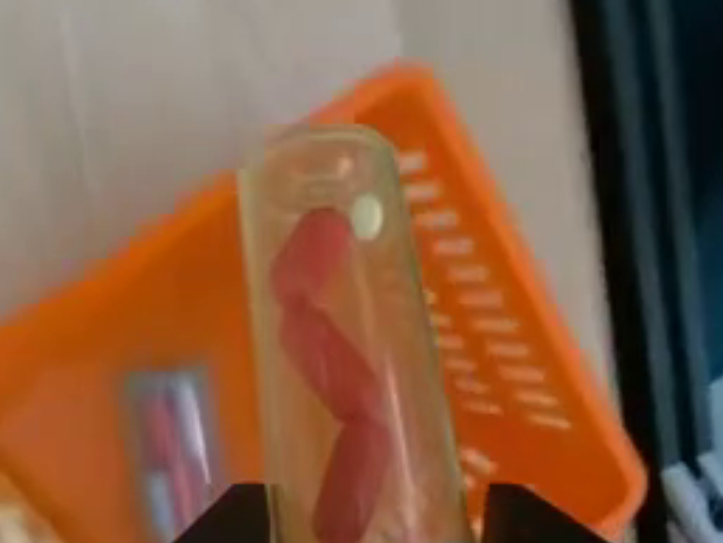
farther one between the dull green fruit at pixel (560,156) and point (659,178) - Not visible.
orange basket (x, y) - (493,347)
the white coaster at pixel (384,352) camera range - Not in the image.
